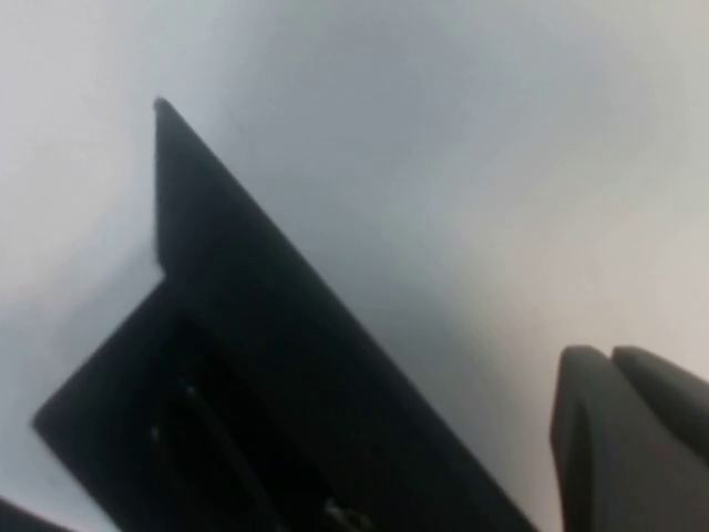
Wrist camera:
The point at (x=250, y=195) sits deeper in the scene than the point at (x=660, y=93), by 4.1 centimetres.
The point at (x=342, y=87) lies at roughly 22.0 centimetres from the camera.
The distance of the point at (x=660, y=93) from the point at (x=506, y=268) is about 6.6 centimetres.
